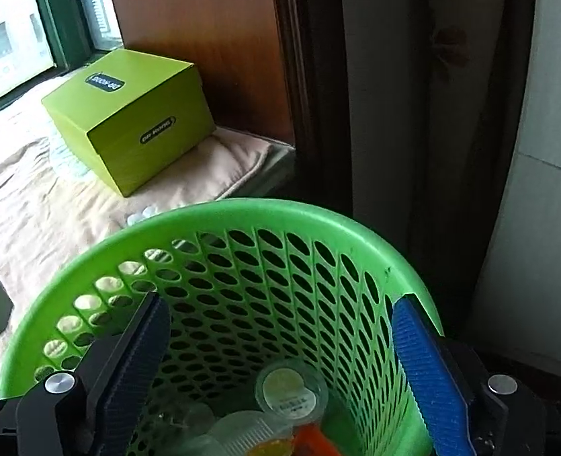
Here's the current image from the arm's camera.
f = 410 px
| the spot at pixel (412, 290) camera depth | 22.4 cm |
| the spot at pixel (454, 103) distance from lens | 62.4 cm |
| distant one of the spot at pixel (477, 293), the spot at pixel (305, 394) | The spot at pixel (477, 293) |
| the spot at pixel (503, 331) depth (from camera) | 73.9 cm |
| viewer distance to the spot at pixel (74, 206) | 42.5 cm |
| the spot at pixel (412, 290) to the spot at pixel (503, 331) dist | 66.3 cm |
| measured depth of the spot at pixel (154, 54) | 50.1 cm |
